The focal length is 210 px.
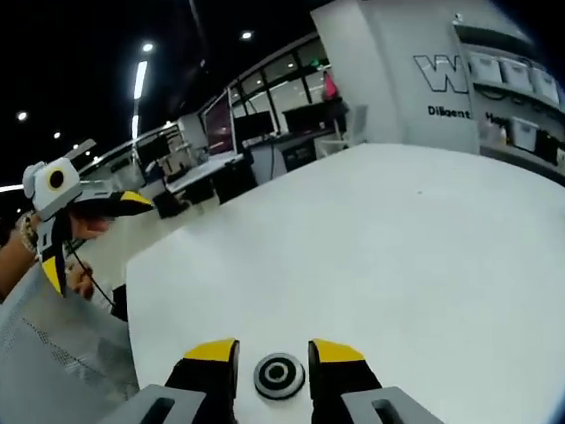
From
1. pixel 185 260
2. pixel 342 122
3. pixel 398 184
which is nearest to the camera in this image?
pixel 185 260

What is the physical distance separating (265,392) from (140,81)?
4.064 m

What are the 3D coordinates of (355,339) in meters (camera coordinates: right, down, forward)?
(0.071, 0.118, 0.164)

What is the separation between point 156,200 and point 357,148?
3293 mm

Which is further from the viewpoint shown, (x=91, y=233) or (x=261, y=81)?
(x=261, y=81)

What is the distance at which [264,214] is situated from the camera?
47.3cm

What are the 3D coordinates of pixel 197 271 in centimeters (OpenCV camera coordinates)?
(-14.5, 10.0, 33.0)

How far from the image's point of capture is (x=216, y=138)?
30.64 inches

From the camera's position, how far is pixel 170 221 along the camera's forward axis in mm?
2894

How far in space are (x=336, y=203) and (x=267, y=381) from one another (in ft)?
1.208

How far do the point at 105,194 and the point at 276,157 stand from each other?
192.7 cm

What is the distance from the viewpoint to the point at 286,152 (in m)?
2.082

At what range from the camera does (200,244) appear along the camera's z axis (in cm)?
41.6

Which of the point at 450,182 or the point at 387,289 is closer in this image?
the point at 387,289

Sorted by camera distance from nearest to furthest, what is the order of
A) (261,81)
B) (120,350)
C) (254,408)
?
(254,408)
(120,350)
(261,81)

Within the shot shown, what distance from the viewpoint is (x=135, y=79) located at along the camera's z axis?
7.577 feet

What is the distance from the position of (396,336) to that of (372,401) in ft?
0.493

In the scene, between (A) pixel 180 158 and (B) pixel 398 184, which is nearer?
(B) pixel 398 184

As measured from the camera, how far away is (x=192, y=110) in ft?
15.209

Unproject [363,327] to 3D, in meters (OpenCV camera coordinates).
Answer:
(0.081, 0.111, 0.174)

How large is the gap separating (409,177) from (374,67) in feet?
6.086

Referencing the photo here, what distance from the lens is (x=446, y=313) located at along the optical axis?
0.151 m

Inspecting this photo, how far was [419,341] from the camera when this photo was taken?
13.8 centimetres
